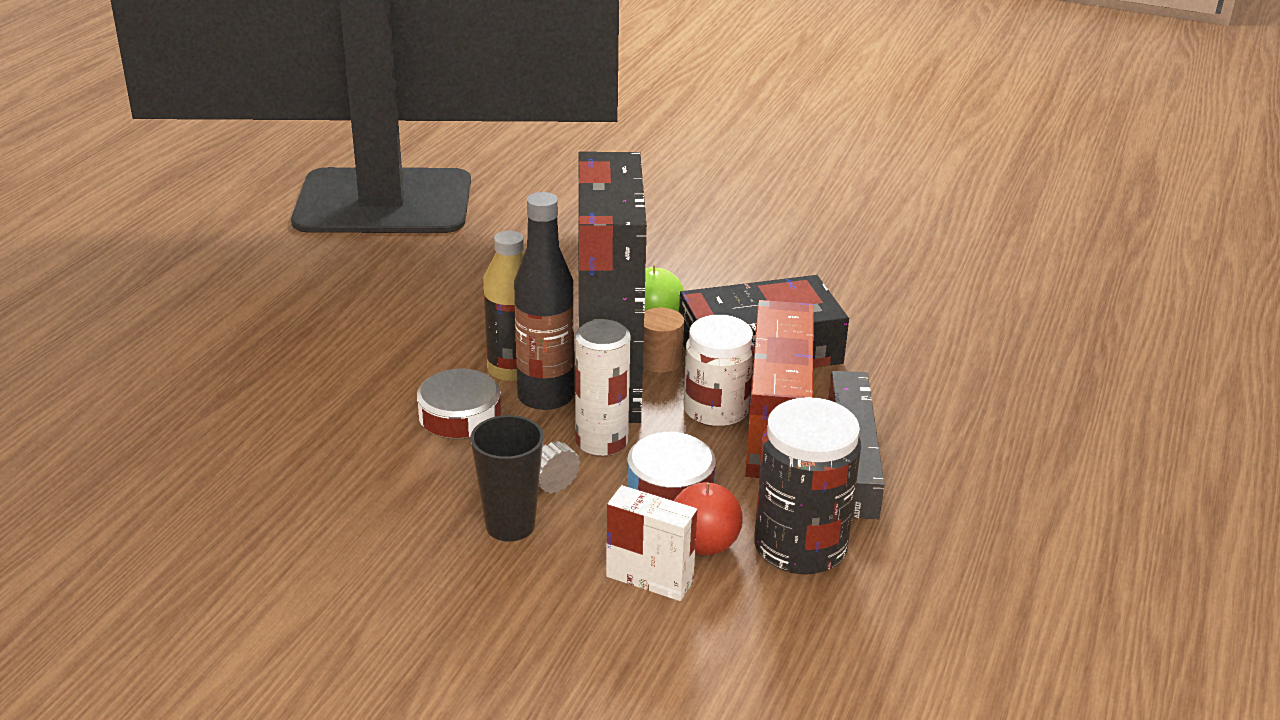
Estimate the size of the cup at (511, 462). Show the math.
Physical span ≈ 11.5 cm
Endpoints: (503, 415), (524, 537)
Apparent span = sqrt((524 - 503)^2 + (537 - 415)^2) = 124 px
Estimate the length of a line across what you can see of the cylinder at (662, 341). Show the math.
Physical span ≈ 6.8 cm
Endpoints: (662, 371), (664, 308)
Apparent span = sqrt((664 - 662)^2 + (371 - 308)^2) = 63 px
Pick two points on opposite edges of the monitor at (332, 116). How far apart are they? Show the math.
Physical span ≈ 60.8 cm
Endpoints: (132, 116), (617, 116)
Apparent span = 617 - 132 = 485 px
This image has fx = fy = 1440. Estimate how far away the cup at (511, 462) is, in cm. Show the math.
Distance from the camera = focal length * physical span / apparent span = 1440 * 11.5 / 124 = 133.5 cm
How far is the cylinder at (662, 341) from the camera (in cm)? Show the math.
Distance from the camera = focal length * physical span / apparent span = 1440 * 6.8 / 63 = 155.4 cm
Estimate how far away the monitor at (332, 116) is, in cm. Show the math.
Distance from the camera = focal length * physical span / apparent span = 1440 * 60.8 / 485 = 180.5 cm
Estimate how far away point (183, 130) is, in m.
2.062
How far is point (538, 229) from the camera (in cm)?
141.0
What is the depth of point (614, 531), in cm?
126.3
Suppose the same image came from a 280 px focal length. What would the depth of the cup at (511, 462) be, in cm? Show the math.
Distance from the camera = focal length * physical span / apparent span = 280 * 11.5 / 124 = 26.0 cm
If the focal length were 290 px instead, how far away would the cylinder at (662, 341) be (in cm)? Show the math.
Distance from the camera = focal length * physical span / apparent span = 290 * 6.8 / 63 = 31.3 cm
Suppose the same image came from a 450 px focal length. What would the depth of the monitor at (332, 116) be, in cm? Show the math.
Distance from the camera = focal length * physical span / apparent span = 450 * 60.8 / 485 = 56.4 cm
